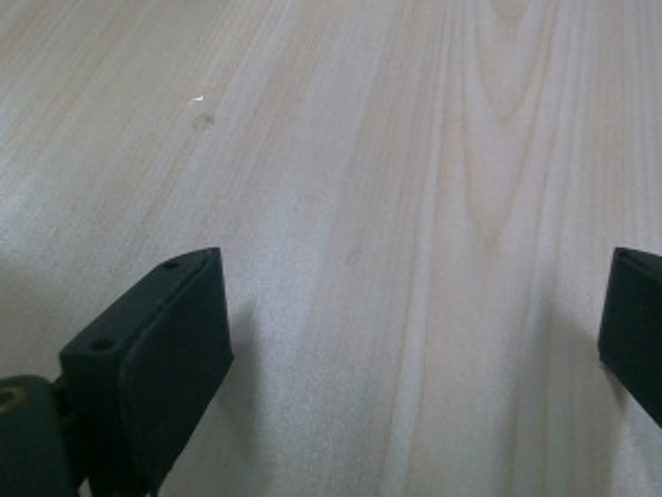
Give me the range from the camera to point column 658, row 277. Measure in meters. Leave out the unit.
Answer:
0.067
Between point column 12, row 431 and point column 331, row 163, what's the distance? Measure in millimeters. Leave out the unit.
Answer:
91
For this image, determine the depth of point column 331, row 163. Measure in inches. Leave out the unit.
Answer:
5.0
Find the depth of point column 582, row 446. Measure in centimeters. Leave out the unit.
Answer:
9.1
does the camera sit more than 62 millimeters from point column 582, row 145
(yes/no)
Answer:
Yes
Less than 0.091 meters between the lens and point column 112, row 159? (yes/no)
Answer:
No
